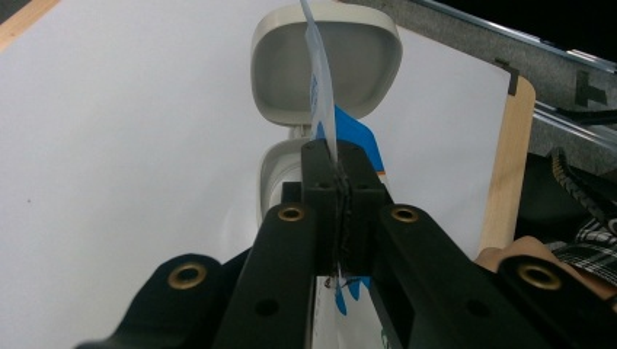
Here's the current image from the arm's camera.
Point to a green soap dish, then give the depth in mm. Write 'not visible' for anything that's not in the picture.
not visible
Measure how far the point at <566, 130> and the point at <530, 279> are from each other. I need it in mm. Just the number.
1449
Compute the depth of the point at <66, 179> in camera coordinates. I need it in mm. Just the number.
272
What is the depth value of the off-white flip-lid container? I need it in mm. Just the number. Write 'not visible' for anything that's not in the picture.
198
